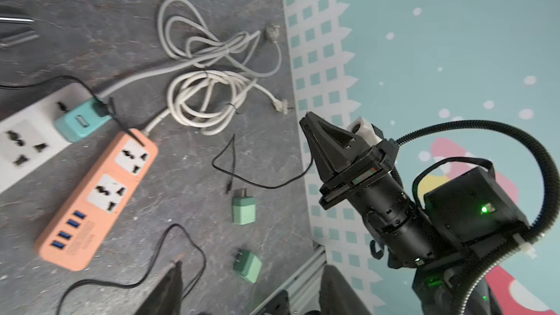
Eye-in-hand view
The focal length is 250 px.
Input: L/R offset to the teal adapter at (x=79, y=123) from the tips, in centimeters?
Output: 16.4 cm to the left, more or less.
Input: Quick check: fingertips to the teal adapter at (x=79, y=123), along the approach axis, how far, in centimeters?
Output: Approx. 16.1 cm.
